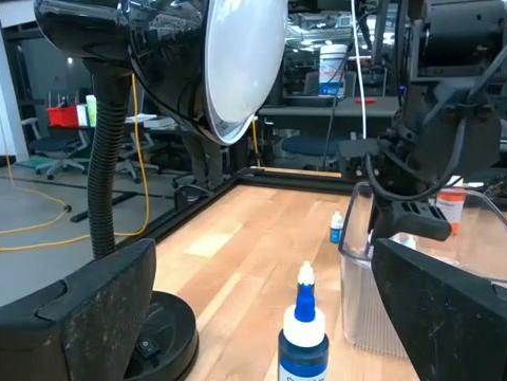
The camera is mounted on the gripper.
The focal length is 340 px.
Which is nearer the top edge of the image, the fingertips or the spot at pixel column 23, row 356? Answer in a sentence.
The fingertips are closer to the top edge than the spot at pixel column 23, row 356.
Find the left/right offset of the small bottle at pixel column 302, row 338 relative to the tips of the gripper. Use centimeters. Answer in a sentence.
The lateral move that lines the hand up with the small bottle at pixel column 302, row 338 is 3.1 centimeters to the right.
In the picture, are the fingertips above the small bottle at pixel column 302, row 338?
Yes.
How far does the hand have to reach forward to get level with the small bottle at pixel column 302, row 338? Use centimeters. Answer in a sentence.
The approach-axis offset between the TCP and the small bottle at pixel column 302, row 338 is 7.5 centimeters.
